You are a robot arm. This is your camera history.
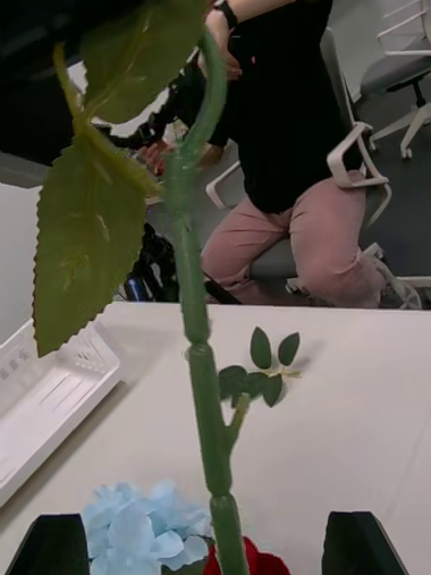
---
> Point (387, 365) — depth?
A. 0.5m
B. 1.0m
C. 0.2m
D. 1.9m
A
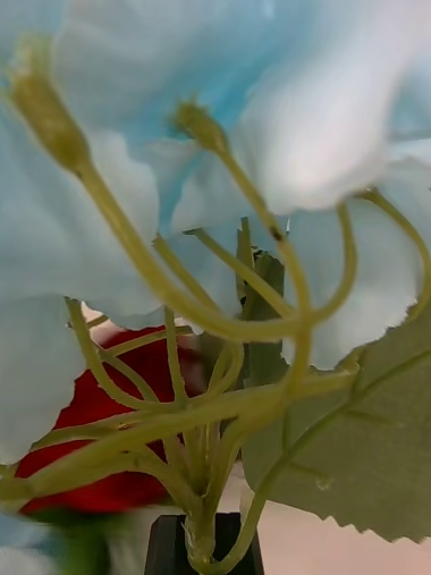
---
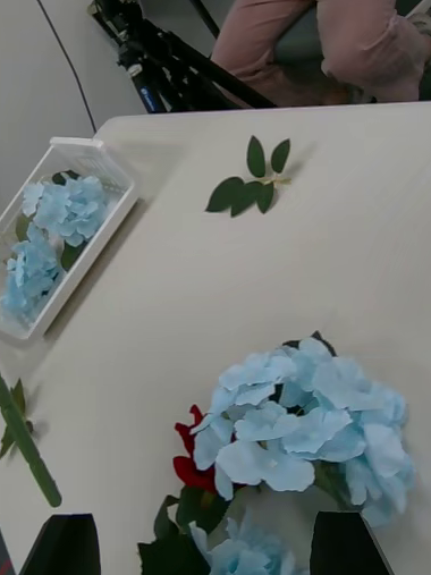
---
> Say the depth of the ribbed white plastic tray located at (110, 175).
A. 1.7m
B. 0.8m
B
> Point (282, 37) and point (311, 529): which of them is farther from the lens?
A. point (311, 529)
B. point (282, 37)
B
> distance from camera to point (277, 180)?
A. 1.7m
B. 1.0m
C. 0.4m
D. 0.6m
D
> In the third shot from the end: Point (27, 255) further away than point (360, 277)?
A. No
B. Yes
B
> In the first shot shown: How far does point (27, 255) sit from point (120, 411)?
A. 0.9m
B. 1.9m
B
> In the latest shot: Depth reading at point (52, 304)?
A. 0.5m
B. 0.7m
B
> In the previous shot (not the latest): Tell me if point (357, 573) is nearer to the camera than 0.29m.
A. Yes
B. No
A
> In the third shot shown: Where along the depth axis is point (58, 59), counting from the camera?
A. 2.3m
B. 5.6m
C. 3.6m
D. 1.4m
A
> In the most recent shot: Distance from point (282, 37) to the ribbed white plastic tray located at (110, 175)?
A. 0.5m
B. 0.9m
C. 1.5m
B
